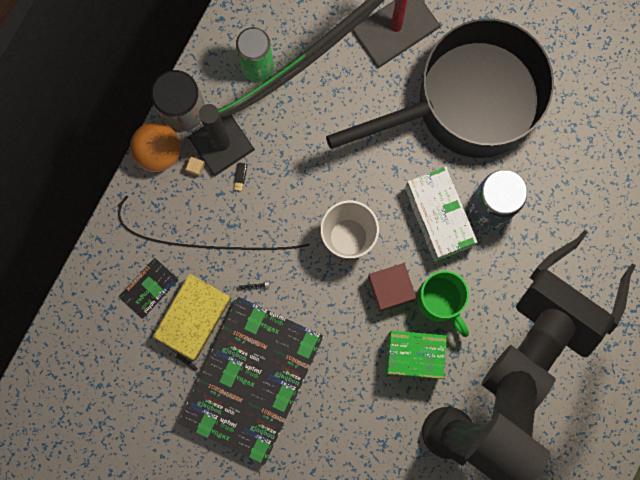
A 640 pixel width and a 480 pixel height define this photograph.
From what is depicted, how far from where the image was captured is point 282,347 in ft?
5.969

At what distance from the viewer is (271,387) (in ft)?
5.944

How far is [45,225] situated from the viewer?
2313 millimetres

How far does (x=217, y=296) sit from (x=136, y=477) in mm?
311

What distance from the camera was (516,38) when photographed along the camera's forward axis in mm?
1833

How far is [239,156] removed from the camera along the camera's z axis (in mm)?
1870

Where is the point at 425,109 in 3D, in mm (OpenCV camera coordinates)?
(161, -200, 1776)

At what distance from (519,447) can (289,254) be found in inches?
29.14

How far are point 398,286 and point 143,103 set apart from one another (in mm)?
986

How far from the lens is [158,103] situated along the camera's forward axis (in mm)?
1784

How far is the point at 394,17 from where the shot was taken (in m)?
1.830

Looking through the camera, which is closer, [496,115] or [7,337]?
[496,115]

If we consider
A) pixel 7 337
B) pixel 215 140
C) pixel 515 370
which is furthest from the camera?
pixel 7 337

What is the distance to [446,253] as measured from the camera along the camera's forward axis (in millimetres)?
1795

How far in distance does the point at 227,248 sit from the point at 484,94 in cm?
48.7

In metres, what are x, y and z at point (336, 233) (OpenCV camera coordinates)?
(0.026, -0.010, 1.864)
